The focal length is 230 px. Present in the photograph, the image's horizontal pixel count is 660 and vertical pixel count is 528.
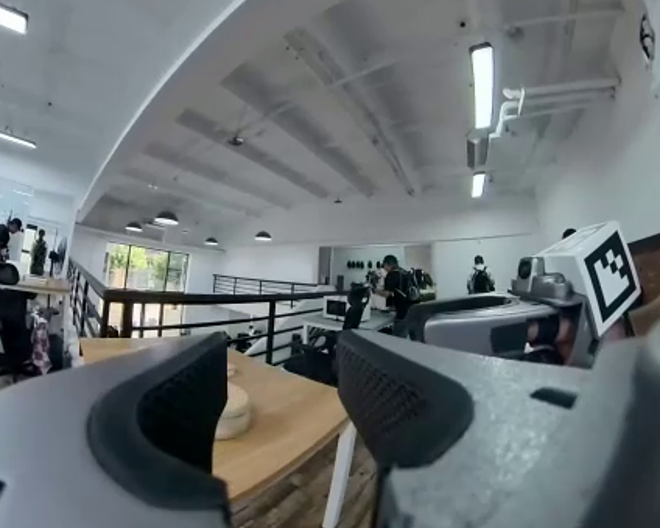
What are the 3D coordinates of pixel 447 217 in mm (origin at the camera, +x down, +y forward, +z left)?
(-1024, 5441, -2832)

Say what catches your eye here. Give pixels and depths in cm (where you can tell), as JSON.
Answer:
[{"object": "dark railing", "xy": [248, 313]}, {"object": "round box", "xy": [232, 413], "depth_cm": 55.5}]

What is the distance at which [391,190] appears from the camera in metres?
6.241

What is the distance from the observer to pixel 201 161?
14.647 ft

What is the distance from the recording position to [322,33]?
1.550 m

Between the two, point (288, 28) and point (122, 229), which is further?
point (122, 229)

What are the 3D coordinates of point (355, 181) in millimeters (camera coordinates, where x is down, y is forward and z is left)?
(-1936, 5411, -656)

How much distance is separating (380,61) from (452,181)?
3714mm

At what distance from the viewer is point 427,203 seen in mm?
5730

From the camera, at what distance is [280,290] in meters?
6.898

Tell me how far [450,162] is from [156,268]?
8102mm

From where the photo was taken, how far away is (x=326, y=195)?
682.1 cm

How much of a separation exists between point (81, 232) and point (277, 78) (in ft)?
22.652

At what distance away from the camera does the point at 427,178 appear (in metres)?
4.980

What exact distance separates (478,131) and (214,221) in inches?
288.62

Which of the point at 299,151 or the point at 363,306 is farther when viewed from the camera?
the point at 299,151

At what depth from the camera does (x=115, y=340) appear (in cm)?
100.9

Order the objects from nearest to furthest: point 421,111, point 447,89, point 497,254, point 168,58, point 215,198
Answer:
1. point 168,58
2. point 447,89
3. point 421,111
4. point 497,254
5. point 215,198
